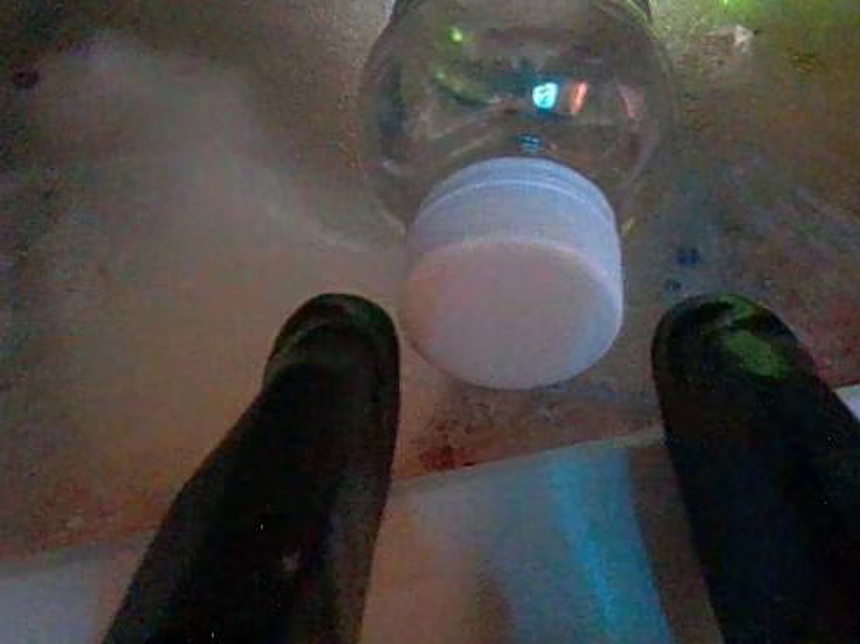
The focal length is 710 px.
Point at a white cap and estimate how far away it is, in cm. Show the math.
Position in the image: (514, 294)
Opposite edges: (407, 273), (620, 273)
Size in the image = 620 - 407 = 213 px
Physical size ≈ 2.6 cm
Depth = focal length × physical size / size in the image = 710 × 2.6 / 213 = 8.7 cm
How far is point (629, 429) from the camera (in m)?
0.122
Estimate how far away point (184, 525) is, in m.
0.062
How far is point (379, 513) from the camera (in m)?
0.085
